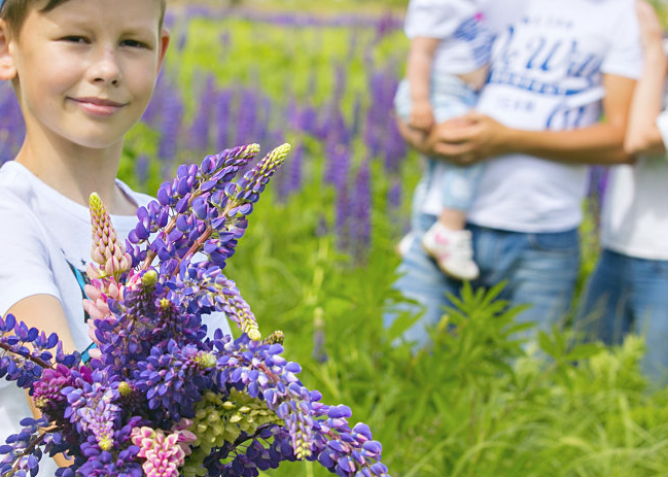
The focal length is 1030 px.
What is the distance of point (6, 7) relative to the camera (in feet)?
5.00

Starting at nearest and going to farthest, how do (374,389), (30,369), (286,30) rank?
(30,369), (374,389), (286,30)

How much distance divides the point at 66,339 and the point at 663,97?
3.26 m

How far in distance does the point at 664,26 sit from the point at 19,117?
9.49 m

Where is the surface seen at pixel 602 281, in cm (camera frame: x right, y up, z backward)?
(109, -18, -421)

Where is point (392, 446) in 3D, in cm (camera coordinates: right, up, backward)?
(15, -52, -259)

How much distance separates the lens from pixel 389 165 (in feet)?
18.8

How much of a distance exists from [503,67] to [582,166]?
1.49 ft

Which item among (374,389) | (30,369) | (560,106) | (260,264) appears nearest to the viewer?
(30,369)

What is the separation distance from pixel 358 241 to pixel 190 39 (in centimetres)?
738

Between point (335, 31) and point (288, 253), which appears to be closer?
point (288, 253)

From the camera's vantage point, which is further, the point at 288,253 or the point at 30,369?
the point at 288,253

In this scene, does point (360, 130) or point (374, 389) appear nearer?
point (374, 389)

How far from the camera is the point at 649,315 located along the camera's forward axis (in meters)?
3.99

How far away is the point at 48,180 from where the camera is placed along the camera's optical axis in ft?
5.07

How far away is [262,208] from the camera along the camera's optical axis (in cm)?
513

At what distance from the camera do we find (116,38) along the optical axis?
147 cm

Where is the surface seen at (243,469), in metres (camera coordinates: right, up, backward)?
(-0.09, -0.23, -1.01)

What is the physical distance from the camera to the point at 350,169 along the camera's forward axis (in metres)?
6.05

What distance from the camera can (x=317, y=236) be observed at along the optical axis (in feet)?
16.2

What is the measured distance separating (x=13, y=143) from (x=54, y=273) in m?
3.45

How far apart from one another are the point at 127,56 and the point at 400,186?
11.5 feet

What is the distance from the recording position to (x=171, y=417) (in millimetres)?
959
